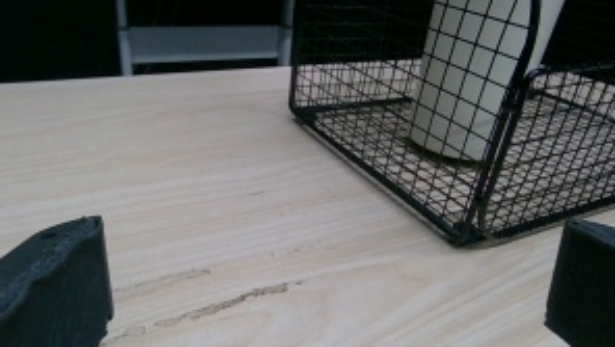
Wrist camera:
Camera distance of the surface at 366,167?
32.2 cm

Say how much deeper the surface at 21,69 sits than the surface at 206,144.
144.1 cm

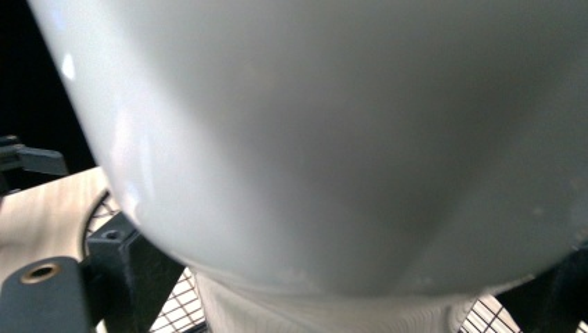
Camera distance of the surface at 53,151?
30.3 cm

